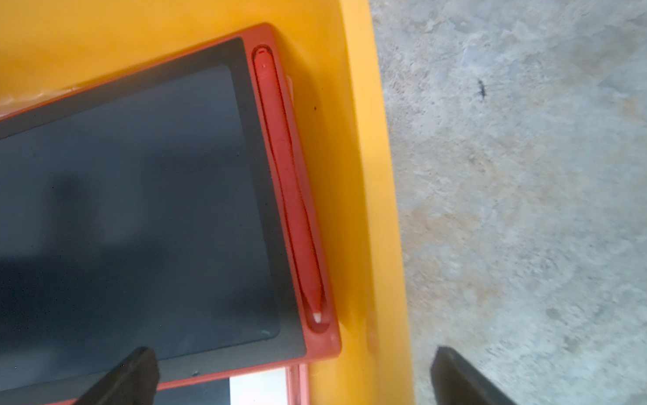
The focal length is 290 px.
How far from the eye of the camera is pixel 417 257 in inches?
5.48

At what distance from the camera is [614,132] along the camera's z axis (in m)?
0.14

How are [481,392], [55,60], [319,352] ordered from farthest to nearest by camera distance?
[55,60]
[319,352]
[481,392]

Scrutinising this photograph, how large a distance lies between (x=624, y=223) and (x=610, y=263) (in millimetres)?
17

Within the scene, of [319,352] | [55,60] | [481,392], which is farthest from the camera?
[55,60]

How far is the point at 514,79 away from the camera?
143 millimetres

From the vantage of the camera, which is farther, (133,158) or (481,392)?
(133,158)

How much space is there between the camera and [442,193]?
14.1 cm

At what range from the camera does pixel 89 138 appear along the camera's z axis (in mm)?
122

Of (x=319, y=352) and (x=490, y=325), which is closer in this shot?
(x=319, y=352)

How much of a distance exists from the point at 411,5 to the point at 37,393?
23.6 cm

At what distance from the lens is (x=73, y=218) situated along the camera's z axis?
120 mm

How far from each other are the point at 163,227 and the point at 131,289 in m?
0.03

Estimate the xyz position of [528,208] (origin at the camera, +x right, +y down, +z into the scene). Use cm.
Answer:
(9.0, 0.2, 13.9)

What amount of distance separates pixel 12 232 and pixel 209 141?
100mm

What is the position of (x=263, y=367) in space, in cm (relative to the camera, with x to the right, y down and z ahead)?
(-2.3, 5.8, 11.1)

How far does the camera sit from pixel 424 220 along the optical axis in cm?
14.1

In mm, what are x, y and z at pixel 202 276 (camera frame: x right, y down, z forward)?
(-49, 27, 115)

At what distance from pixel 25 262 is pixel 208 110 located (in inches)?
4.10

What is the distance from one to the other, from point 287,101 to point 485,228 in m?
0.10

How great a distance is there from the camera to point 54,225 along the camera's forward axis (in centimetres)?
12.1

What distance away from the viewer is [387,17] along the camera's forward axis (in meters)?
0.15

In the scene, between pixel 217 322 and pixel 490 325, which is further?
pixel 490 325
